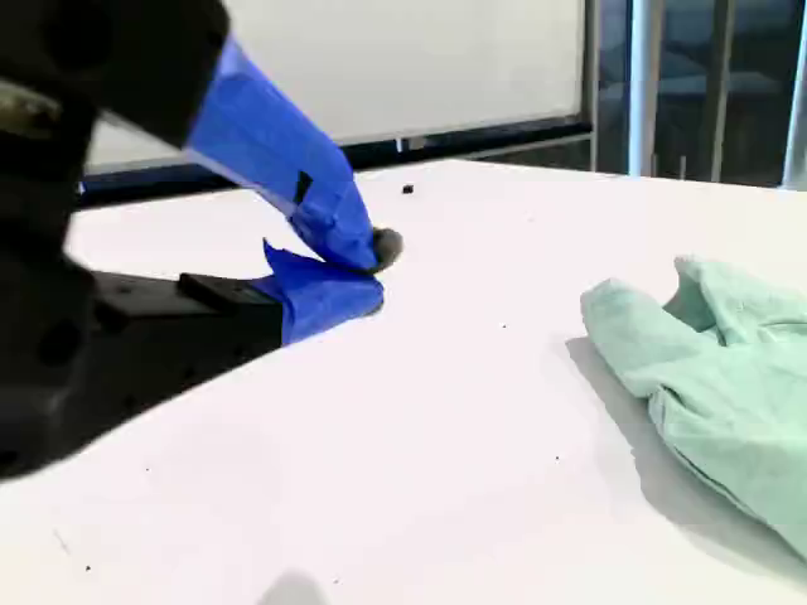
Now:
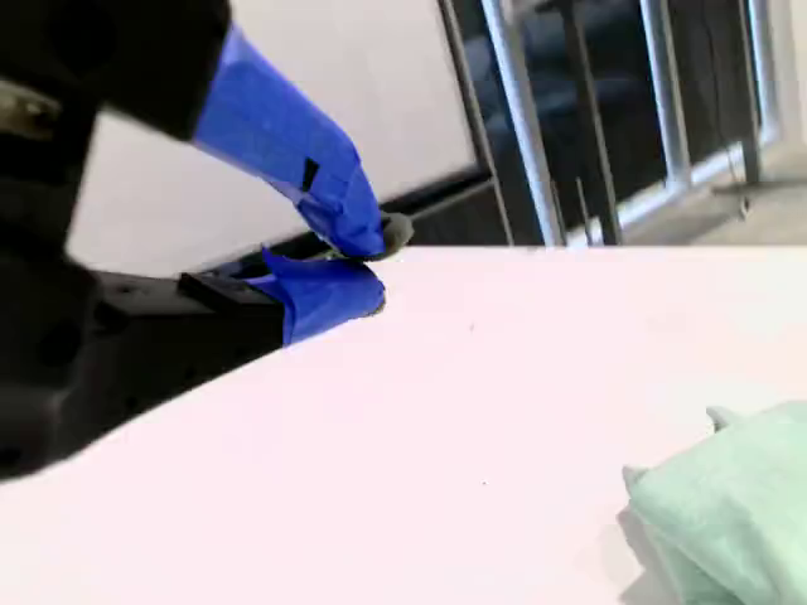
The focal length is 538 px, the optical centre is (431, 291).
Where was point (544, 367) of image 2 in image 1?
[586, 263]
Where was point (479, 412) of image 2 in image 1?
[502, 286]
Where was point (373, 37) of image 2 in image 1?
out of view
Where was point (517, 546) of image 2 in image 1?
[502, 386]
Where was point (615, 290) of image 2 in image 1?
[693, 216]
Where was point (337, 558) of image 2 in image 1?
[312, 363]
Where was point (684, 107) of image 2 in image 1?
out of view
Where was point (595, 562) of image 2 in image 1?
[583, 413]
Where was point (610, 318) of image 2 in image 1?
[678, 236]
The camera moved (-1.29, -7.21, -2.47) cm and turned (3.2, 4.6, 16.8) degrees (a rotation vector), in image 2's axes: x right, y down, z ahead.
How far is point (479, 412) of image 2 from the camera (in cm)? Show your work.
In image 1: (502, 286)
Lens distortion: too large to triangulate
Depth by eye ≈ 31.4 cm
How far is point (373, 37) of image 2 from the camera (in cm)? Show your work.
In image 1: out of view, so can't triangulate
Depth by eye ≈ 87.4 cm
